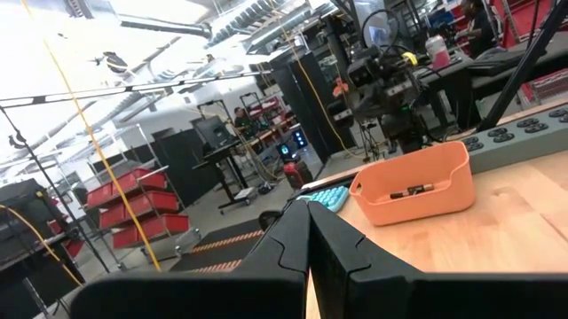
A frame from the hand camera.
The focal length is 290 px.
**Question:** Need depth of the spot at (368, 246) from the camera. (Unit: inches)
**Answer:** 2.7 in.

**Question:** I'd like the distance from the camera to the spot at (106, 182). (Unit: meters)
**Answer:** 3.776 m.

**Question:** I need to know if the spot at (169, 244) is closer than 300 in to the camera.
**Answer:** Yes.

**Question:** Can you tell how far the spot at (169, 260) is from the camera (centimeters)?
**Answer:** 360.2 cm.

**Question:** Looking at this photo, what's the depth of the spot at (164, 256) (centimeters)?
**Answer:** 370.8 cm.

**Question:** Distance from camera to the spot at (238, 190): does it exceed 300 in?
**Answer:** No.

